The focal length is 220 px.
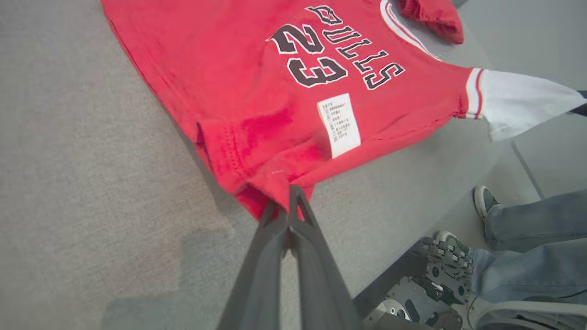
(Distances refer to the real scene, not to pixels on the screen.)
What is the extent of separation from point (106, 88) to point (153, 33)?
0.07 metres

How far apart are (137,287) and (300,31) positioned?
0.31 m

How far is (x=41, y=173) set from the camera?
0.534ft

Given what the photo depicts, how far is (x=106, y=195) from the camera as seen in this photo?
175 mm

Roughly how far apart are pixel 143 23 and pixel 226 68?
9.4 cm

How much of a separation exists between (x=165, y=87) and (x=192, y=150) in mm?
63

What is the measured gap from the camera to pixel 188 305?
181 millimetres

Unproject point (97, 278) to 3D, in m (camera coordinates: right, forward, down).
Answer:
(-0.145, 0.161, 0.077)

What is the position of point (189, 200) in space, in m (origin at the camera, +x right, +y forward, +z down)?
(-0.091, 0.198, 0.022)

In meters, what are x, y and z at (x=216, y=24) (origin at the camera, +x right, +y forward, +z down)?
(-0.081, 0.236, -0.161)

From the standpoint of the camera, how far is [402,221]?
0.31 metres

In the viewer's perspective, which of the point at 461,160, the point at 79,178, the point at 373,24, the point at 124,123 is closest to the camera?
the point at 79,178

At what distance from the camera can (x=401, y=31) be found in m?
0.33

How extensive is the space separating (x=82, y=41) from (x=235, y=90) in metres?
0.15

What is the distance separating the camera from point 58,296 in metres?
0.15

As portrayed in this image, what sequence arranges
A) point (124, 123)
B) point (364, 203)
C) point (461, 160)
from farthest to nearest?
point (461, 160) → point (364, 203) → point (124, 123)

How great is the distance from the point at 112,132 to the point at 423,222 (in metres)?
0.39

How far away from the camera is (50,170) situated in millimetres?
165

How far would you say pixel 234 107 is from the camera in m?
0.21

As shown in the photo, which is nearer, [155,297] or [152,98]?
[155,297]

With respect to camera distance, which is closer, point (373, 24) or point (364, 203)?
point (364, 203)

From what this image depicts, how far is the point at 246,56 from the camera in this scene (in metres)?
0.24

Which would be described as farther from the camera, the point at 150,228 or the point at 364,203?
the point at 364,203
